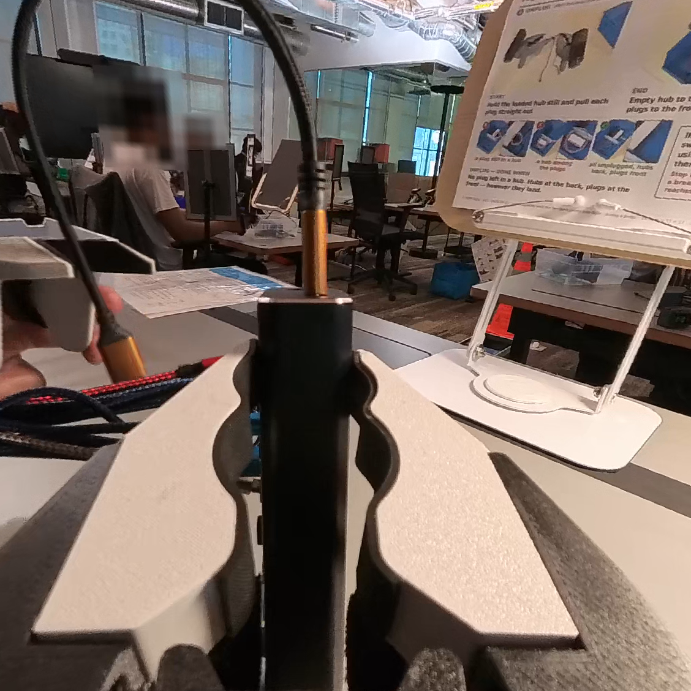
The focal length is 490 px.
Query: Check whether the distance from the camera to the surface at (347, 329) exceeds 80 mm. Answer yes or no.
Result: yes
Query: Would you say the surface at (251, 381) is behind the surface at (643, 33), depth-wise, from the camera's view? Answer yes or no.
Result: no
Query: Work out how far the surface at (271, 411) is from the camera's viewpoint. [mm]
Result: 125 mm
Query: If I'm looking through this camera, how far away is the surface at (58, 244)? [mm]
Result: 226 mm
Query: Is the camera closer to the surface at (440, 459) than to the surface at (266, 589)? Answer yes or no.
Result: yes
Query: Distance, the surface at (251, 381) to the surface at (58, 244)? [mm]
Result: 157 mm
